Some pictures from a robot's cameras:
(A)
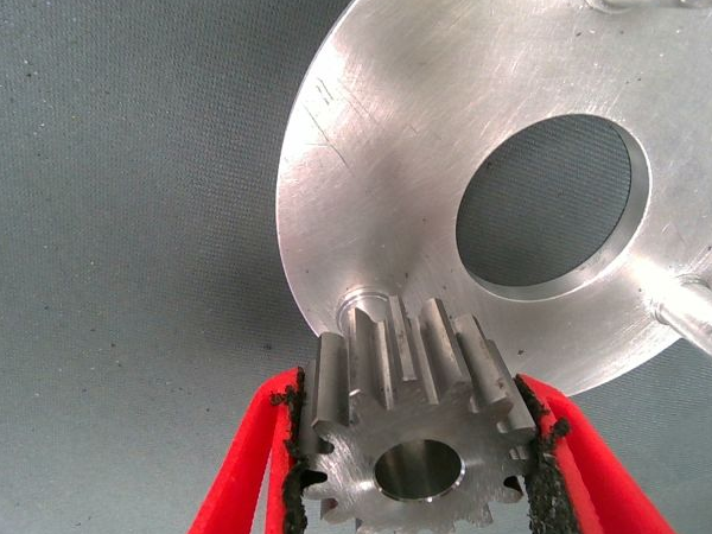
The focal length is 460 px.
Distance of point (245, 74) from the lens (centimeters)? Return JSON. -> {"result_cm": 9.7}
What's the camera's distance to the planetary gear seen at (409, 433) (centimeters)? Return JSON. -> {"result_cm": 7.5}
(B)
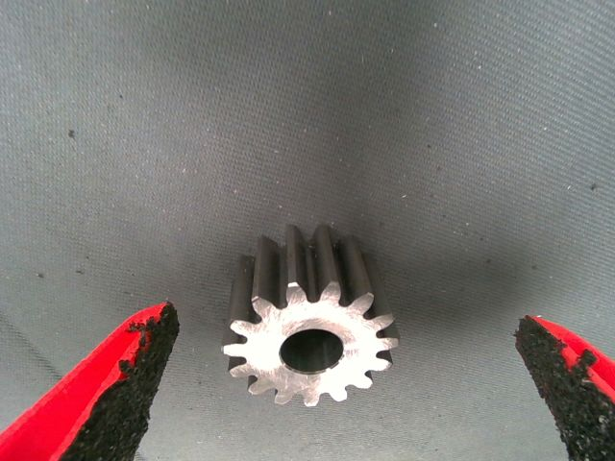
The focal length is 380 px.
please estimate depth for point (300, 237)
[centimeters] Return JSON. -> {"result_cm": 9.7}
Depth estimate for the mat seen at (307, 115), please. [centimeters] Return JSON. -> {"result_cm": 8.4}
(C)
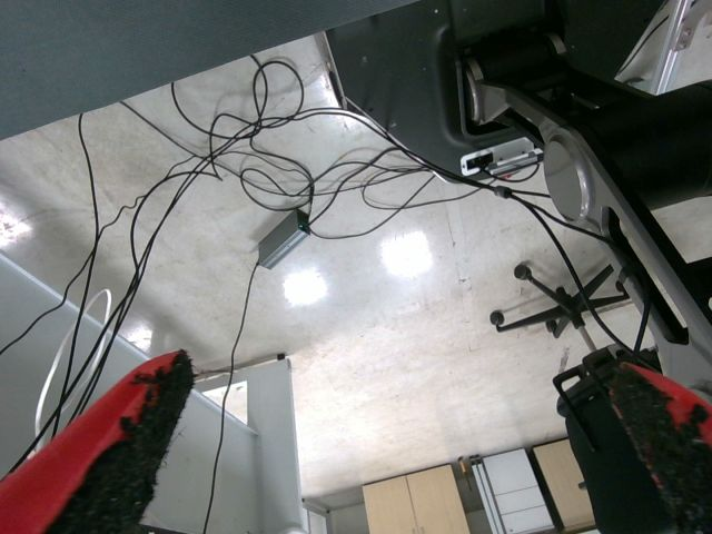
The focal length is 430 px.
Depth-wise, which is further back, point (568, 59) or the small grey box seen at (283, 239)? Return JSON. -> {"result": "small grey box seen at (283, 239)"}
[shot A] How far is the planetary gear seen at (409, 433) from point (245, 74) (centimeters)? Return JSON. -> {"result_cm": 7.8}
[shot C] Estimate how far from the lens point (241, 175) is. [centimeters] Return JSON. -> {"result_cm": 126.6}
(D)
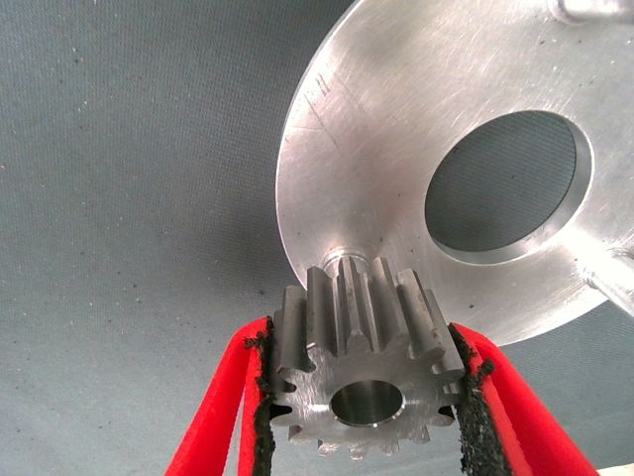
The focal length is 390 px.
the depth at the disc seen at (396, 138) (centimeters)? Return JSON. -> {"result_cm": 10.3}
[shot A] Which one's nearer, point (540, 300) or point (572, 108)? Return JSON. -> {"result": "point (572, 108)"}
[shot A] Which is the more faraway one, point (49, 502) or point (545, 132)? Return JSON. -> {"result": "point (49, 502)"}
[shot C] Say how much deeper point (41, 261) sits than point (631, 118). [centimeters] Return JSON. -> {"result_cm": 92.8}
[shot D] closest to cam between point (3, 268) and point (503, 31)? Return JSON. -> {"result": "point (503, 31)"}
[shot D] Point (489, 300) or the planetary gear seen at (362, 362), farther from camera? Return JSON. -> {"result": "point (489, 300)"}
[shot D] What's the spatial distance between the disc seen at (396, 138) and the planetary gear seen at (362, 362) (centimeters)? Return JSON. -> {"result_cm": 6.0}
